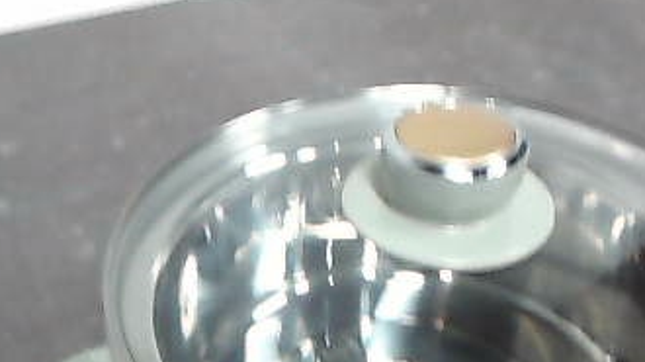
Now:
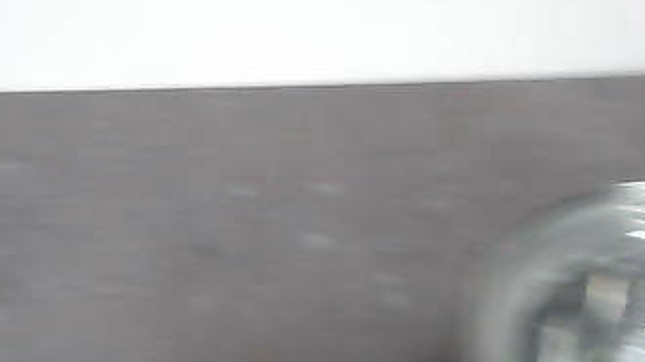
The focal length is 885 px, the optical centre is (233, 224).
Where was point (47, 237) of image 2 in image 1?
out of view
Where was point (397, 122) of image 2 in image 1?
[72, 62]
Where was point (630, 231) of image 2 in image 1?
[249, 160]
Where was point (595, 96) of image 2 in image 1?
[260, 4]
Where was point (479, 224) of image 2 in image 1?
[160, 155]
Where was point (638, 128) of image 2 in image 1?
[300, 29]
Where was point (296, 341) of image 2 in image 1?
out of view
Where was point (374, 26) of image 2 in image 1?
out of view
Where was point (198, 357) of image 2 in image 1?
out of view
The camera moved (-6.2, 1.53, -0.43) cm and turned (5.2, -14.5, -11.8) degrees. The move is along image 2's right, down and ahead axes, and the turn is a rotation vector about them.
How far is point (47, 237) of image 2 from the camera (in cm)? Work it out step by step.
Same point in image 1: out of view, so can't triangulate
Depth ≈ 61.9 cm
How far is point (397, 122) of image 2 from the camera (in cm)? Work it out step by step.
Same point in image 1: (72, 62)
Lens distortion: small
Without the rotation = (72, 62) rotated by (-5.2, 14.5, 11.8) degrees = (325, 139)
Disparity in x = 325 − 397 = -72 px
Pixels from centre = 325 − 233 = 92 px
Depth = (focal length × move right − pixels from centre × move ahead) / disparity = (885 × (-6.2) − 92 × (-0.43)) / (-72) = (-5487 − (-39.56)) / (-72) = -5447.44 / (-72) = 75.7 cm
